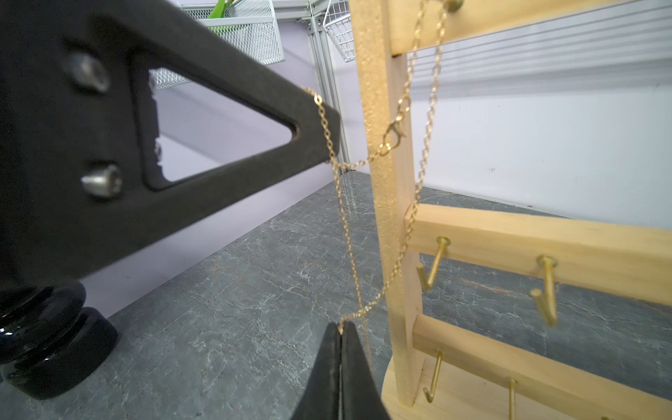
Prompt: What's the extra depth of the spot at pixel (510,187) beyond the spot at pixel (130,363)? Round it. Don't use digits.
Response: Four inches.

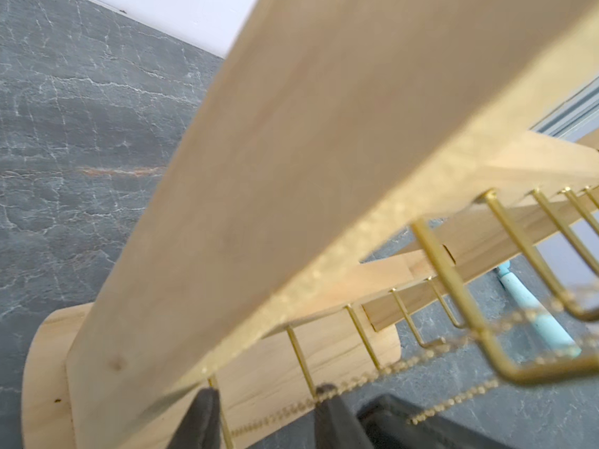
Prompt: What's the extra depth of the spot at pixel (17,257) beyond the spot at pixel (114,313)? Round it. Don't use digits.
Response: Three inches.

